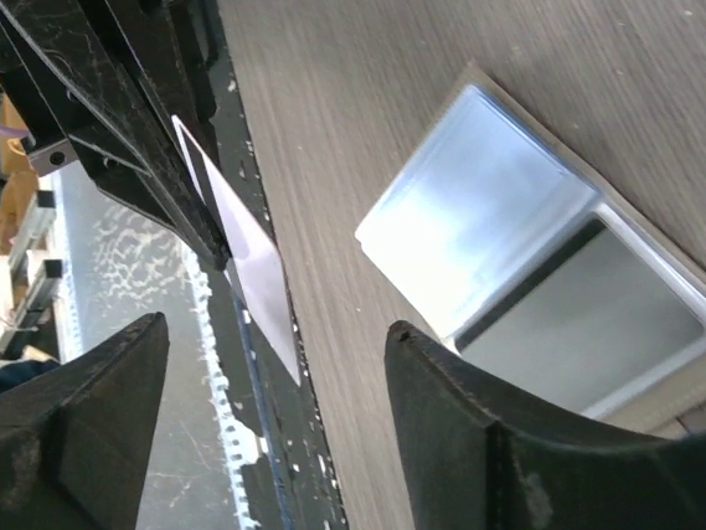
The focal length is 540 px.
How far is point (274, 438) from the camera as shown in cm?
37.7

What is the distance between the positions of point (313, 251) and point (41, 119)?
0.614ft

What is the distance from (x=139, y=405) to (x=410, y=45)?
236 mm

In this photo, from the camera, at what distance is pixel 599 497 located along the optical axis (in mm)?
55

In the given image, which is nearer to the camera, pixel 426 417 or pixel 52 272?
pixel 426 417

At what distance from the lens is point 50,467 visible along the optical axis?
7.2 cm

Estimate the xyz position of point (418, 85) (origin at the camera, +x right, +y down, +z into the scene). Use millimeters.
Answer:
(33, -93, 282)

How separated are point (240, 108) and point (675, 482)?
398 mm

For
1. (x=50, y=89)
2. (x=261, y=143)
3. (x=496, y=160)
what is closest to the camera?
(x=50, y=89)

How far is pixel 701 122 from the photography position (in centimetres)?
19.7

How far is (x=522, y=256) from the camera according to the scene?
0.234m

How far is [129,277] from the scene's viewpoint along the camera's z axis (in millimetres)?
562

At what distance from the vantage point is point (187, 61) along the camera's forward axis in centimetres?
19.2

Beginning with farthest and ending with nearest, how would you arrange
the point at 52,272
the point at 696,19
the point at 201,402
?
the point at 52,272 > the point at 201,402 > the point at 696,19

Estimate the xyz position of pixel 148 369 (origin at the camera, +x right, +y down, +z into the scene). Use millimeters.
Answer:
(-50, 26, 126)

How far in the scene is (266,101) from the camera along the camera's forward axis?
0.380 metres

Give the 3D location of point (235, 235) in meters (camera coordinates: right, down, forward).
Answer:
(-0.035, -0.009, 0.154)

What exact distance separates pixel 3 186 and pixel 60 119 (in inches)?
159.95

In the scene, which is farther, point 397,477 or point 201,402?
point 201,402

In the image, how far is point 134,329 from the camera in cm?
12.6

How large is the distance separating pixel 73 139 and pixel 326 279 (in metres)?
0.184

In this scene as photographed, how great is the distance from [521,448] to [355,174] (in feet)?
0.851

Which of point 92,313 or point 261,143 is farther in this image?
point 92,313
